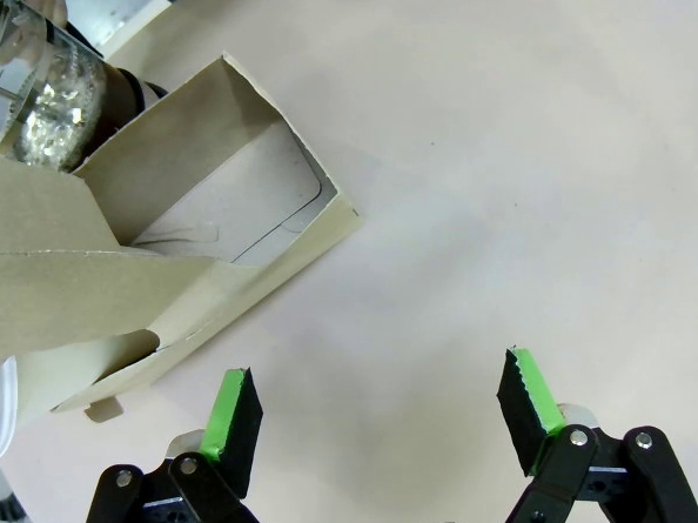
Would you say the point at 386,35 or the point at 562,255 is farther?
the point at 386,35

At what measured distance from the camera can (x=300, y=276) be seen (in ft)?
0.811

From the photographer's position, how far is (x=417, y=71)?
244mm

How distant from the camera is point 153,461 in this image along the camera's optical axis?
0.840 ft

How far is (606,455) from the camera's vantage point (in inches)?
3.25

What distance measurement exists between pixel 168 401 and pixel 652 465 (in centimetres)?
26.9

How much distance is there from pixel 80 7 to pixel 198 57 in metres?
1.835

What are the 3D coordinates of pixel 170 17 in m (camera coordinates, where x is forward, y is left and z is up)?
(0.276, 0.140, 0.192)

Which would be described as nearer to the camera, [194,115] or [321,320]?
[194,115]

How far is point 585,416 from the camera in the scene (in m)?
0.095

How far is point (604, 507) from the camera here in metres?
0.084

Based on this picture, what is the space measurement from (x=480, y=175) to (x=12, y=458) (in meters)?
0.465

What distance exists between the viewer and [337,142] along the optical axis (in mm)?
249

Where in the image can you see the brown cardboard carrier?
(180, 260)

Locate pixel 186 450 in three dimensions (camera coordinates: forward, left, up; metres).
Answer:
(0.097, 0.042, -0.049)

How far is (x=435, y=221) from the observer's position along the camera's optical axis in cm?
23.7

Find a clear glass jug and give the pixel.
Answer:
(32, 107)

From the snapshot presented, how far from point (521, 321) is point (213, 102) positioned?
7.88 inches
